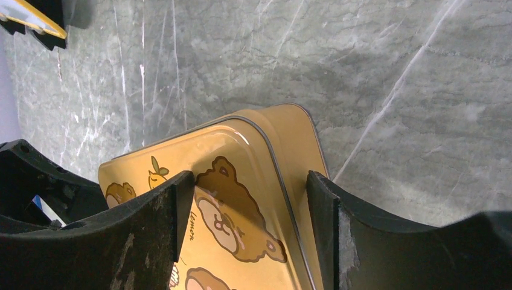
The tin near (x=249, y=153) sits 12.2 cm from the camera.
